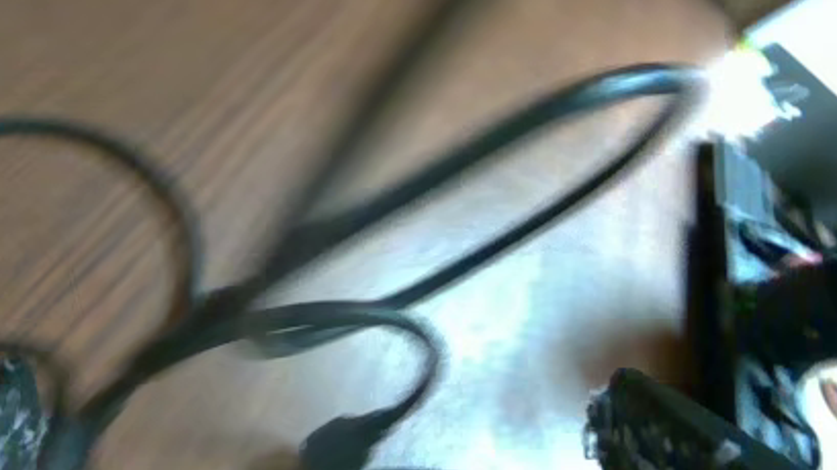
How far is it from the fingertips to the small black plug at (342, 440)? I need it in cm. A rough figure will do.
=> approx. 21 cm
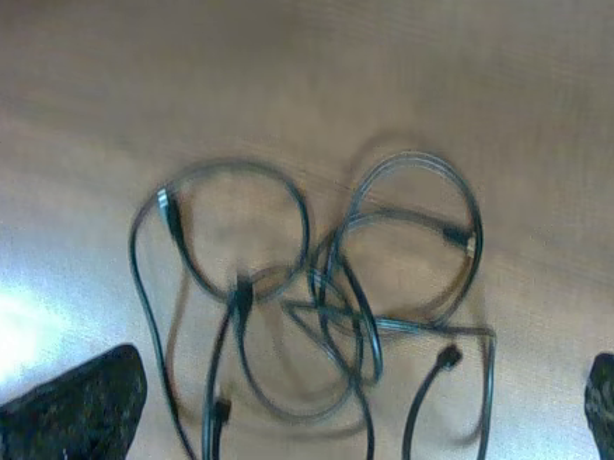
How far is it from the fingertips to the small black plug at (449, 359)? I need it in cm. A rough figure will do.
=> approx. 29 cm
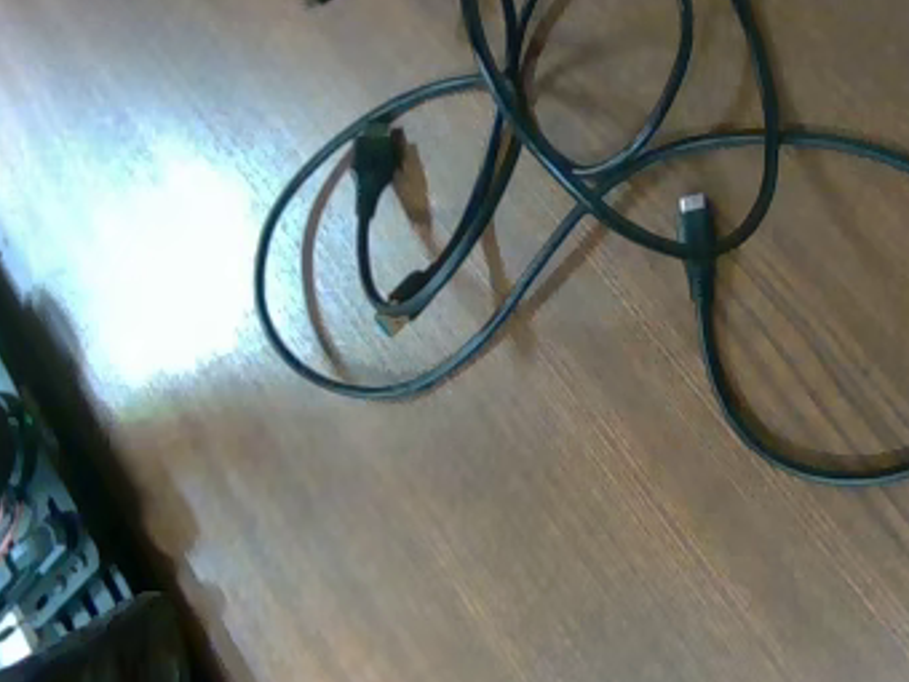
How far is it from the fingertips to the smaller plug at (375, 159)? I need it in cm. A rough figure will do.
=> approx. 37 cm
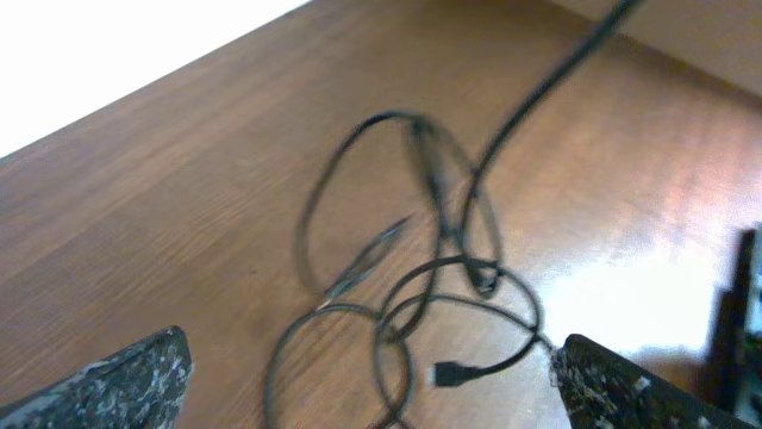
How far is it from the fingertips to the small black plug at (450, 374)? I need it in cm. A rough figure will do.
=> approx. 29 cm
